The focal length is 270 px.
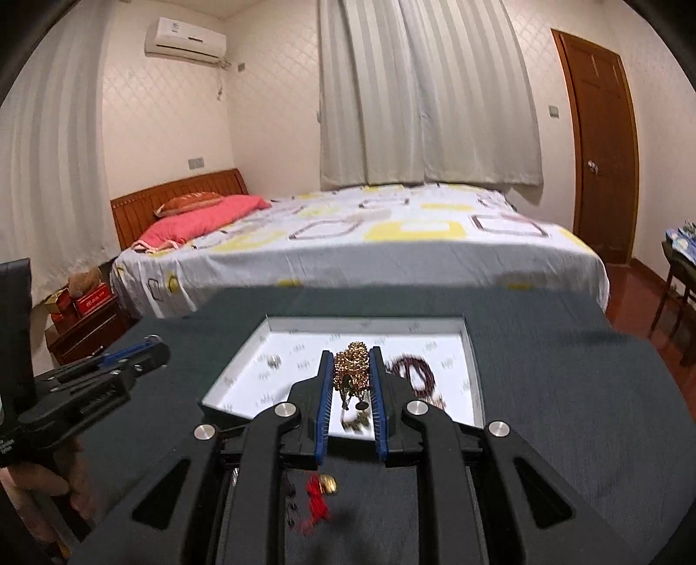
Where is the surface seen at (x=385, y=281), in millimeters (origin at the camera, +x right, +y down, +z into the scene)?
(79, -26, 619)

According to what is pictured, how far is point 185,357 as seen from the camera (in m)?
0.411

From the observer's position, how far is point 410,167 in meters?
1.702

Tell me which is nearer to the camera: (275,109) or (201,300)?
(201,300)

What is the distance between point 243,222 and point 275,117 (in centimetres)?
123.7

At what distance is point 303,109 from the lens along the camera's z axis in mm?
1774

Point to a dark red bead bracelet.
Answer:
(413, 372)

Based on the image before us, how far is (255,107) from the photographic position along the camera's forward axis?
1.834m

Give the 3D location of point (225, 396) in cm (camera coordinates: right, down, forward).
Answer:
(-17.6, 14.5, 32.2)

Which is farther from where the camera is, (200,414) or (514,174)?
(514,174)

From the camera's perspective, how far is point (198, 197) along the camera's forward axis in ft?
4.476

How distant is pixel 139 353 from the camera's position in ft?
0.488

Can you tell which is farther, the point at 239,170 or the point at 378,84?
the point at 239,170

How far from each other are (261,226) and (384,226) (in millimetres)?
628

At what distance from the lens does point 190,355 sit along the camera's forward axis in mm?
416

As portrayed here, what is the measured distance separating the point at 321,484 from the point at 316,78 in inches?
93.80

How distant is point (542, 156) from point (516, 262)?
1672 mm

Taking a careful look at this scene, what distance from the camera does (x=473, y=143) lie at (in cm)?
148.7
